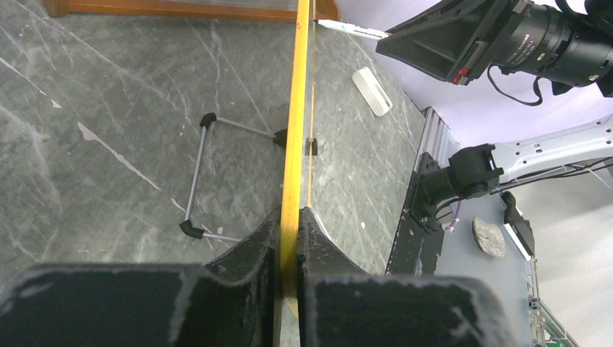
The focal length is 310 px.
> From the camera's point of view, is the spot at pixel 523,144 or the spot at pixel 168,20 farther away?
spot at pixel 523,144
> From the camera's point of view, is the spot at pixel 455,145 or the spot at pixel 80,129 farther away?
spot at pixel 455,145
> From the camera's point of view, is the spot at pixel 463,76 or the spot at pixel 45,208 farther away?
spot at pixel 463,76
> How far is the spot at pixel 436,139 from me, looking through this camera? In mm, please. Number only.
793
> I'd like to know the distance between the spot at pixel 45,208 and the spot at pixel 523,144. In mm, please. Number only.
638
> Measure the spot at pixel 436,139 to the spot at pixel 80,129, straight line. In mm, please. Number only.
744
